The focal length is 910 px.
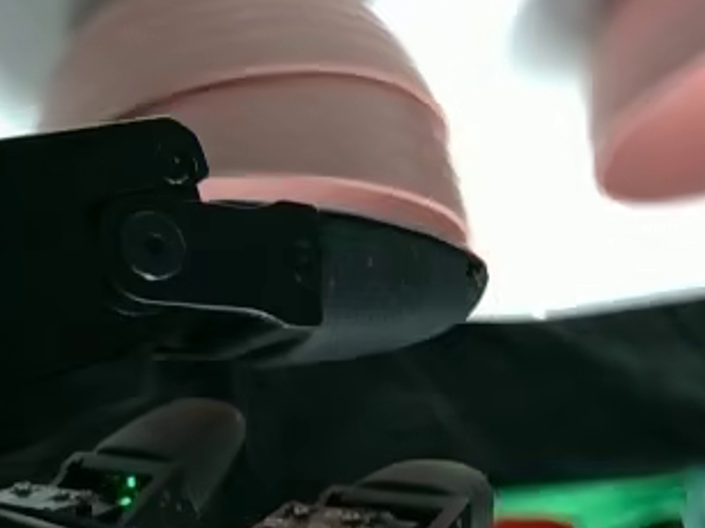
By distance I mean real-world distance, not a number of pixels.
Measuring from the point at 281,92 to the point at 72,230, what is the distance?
0.147 meters

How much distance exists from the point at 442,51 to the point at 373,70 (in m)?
0.099

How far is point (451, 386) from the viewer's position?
32.77 inches

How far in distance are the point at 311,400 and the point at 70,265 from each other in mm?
821

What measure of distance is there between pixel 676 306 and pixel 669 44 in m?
0.654

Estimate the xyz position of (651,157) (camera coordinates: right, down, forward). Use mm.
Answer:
(109, -38, 339)

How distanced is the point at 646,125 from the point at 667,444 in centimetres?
59.7

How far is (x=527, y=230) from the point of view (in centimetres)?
50.7

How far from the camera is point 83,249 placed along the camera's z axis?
0.083 meters

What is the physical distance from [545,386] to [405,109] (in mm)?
641

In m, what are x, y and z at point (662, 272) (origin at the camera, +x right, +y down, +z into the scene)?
(0.205, 0.006, 0.608)

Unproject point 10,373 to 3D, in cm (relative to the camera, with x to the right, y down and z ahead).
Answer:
(-3.0, 0.9, 7.7)

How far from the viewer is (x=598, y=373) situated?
857mm

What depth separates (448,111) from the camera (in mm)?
370

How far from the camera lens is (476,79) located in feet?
1.160

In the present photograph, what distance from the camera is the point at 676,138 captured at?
345mm

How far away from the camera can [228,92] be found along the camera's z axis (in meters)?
0.223

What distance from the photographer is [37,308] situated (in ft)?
0.260
